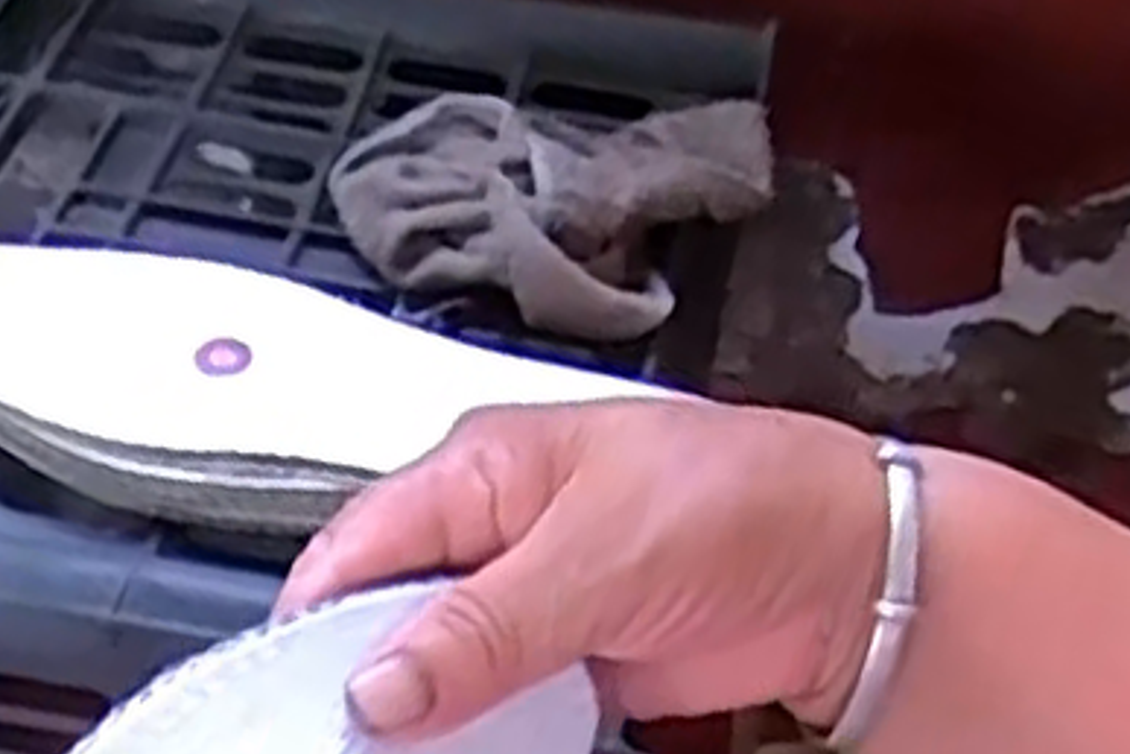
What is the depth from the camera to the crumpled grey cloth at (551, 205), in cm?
55.4
